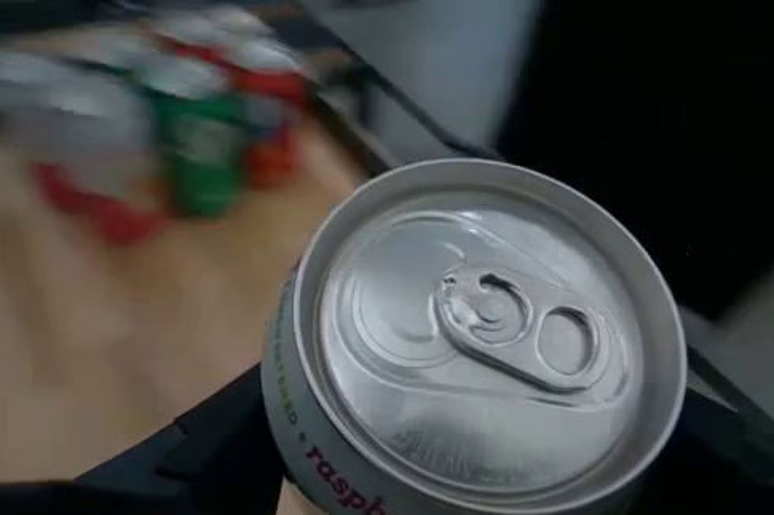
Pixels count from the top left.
gripper-frame offset to the red-and-white soda can near (484, 342) (metres; use signs: + is right and down and forward) = +0.00, -0.02, -0.03
